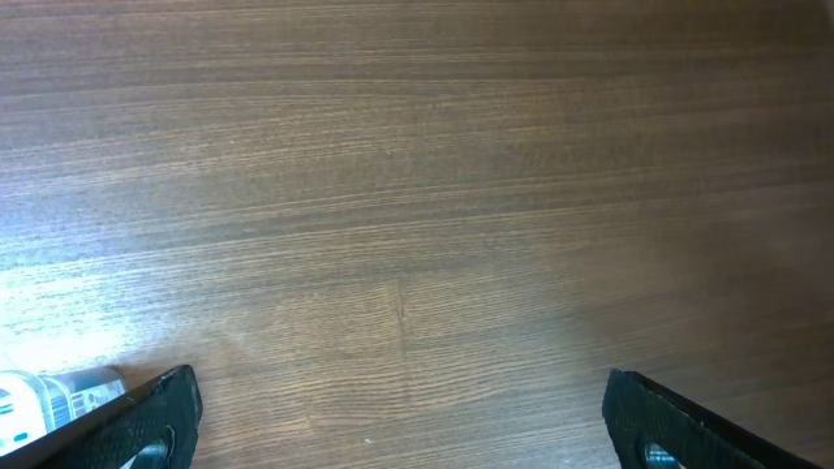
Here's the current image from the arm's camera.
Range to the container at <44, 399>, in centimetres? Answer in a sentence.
The container at <44, 399> sits about 23 centimeters away.
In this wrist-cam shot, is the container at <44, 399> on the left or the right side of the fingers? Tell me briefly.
Confirmed: left.
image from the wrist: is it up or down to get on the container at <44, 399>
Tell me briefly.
Down, as the camera sees it.
